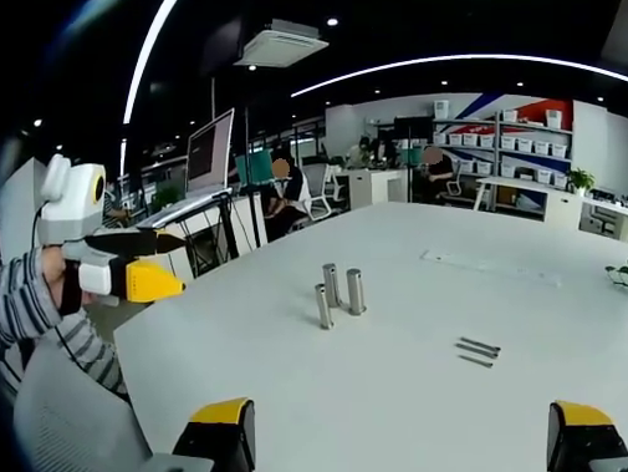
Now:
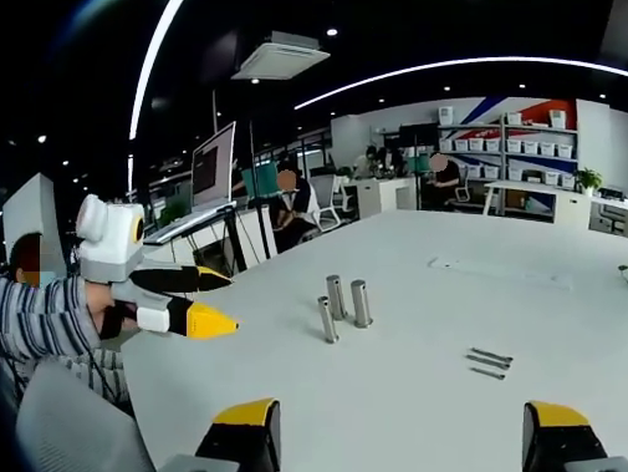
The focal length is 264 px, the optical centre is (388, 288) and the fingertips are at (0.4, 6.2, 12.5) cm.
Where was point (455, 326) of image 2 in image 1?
[446, 319]
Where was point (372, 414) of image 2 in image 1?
[366, 399]
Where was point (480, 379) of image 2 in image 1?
[469, 368]
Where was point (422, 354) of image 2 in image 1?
[414, 342]
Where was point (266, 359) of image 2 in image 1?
[261, 346]
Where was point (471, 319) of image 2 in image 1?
[462, 312]
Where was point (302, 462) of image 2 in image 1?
[294, 453]
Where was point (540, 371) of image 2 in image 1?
[529, 364]
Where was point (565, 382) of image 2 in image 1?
[551, 375]
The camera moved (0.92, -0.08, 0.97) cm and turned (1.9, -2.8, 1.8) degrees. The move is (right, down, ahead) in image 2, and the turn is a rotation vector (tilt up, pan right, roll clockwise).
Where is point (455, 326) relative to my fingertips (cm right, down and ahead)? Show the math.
In image 1: (446, 319)
Lens distortion: small
Corrected for the turn = (446, 319) rotated by (-1.9, 2.8, -1.8) degrees = (461, 326)
Parallax in x = 461 - 455 = 6 px, too small to triangulate
Depth ≈ 34.6 cm
Right of the camera ≈ 9.1 cm
Down from the camera ≈ 5.2 cm
From the fingertips = (right, down, depth) - fingertips = (9.1, 5.2, 34.6) - (0.4, 6.2, 12.5) = (8.7, -1.0, 22.1) cm
Would the fingertips close on that exact spot? no
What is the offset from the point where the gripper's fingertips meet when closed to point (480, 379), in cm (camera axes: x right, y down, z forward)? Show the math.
In image 1: (469, 368)
Lens distortion: small
Corrected for the turn = (469, 368) rotated by (-1.9, 2.8, -1.8) degrees = (487, 376)
Parallax in x = 487 - 480 = 7 px, too small to triangulate
Depth ≈ 25.5 cm
Right of the camera ≈ 9.7 cm
Down from the camera ≈ 9.6 cm
From the fingertips = (right, down, depth) - fingertips = (9.7, 9.6, 25.5) - (0.4, 6.2, 12.5) = (9.3, 3.4, 13.0) cm
Would the fingertips close on that exact spot? no
